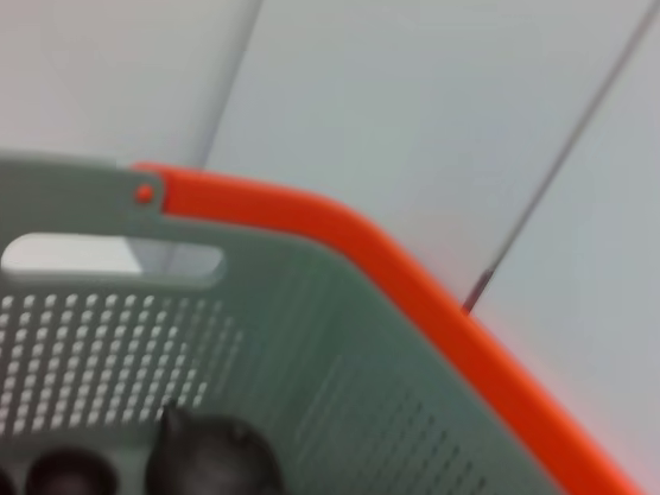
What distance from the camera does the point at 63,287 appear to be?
1.165 ft

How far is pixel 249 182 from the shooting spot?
384mm

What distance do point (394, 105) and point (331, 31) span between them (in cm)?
9.8

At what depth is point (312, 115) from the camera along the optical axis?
0.585 m

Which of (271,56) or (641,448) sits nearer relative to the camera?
(641,448)

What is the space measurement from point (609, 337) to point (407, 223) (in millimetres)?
169

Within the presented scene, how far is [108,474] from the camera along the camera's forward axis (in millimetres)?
407

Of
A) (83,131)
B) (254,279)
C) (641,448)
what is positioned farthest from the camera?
(83,131)

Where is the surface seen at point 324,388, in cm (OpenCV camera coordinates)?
(-0.3, 8.7, 44.1)

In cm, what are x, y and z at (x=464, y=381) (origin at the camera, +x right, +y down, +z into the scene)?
(6.9, 6.9, 36.4)

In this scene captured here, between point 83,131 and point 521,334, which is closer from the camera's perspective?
point 521,334

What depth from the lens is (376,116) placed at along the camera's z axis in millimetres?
526

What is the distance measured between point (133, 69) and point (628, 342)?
46.2 centimetres

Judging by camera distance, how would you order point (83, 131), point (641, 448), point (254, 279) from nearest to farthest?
point (641, 448) → point (254, 279) → point (83, 131)

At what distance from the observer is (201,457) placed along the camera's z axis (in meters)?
0.410

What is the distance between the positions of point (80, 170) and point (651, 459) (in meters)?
0.294

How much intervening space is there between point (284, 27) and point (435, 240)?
255 mm

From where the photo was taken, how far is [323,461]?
0.446 metres

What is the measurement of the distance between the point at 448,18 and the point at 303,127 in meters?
0.165

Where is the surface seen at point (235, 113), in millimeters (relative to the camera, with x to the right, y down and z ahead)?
(-87, -124, 670)

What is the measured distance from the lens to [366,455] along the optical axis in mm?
419

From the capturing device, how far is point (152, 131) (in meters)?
0.669

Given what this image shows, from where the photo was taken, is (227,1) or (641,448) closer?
(641,448)
